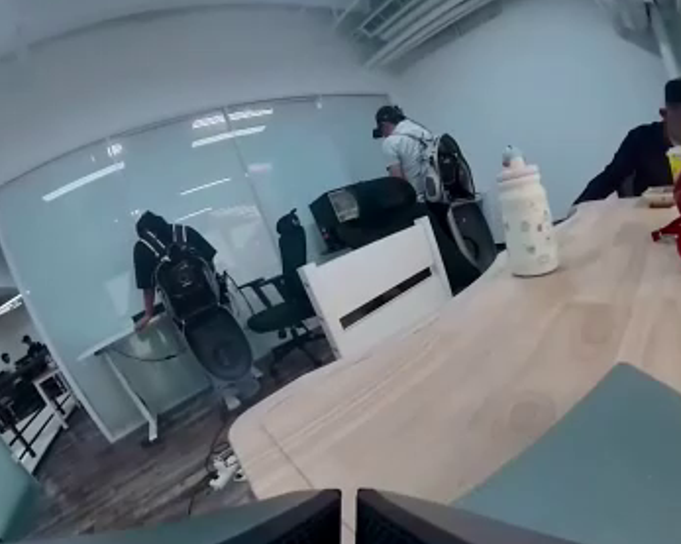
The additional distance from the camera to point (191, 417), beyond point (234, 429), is 164 cm.
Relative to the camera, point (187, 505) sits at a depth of 103 cm.
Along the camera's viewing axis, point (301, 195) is 315 cm out.
